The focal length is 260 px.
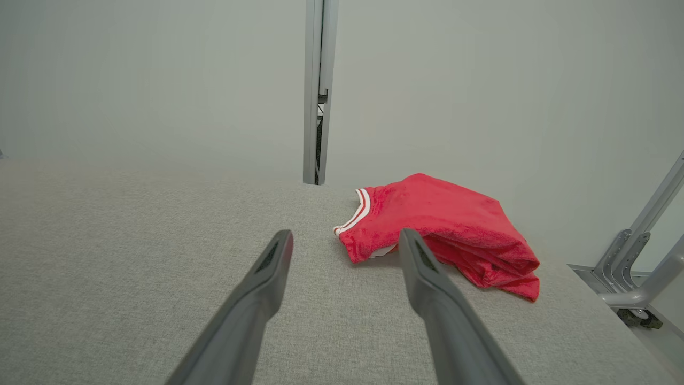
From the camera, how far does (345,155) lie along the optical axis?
2.499ft

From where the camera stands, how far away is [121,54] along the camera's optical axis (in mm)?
645

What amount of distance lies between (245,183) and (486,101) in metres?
0.622

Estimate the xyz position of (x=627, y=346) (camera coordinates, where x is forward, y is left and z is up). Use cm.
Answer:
(24.5, -28.5, -13.2)

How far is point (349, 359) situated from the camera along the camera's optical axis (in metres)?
0.200

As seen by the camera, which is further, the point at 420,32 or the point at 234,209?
the point at 420,32

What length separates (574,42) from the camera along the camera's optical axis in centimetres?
58.9

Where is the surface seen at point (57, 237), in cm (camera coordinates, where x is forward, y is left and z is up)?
(27.0, 30.3, -2.6)

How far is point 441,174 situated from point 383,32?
393 millimetres

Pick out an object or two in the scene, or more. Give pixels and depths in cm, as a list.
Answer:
- metal stand (621, 265): 81.6 cm
- garment (443, 224): 26.2 cm

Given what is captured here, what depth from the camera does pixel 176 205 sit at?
0.352m

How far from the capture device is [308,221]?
1.166 feet

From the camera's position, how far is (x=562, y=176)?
737 mm

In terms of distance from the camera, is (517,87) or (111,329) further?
(517,87)

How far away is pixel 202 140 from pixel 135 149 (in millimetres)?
217

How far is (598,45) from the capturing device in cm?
58.6

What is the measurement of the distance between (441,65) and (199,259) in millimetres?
672
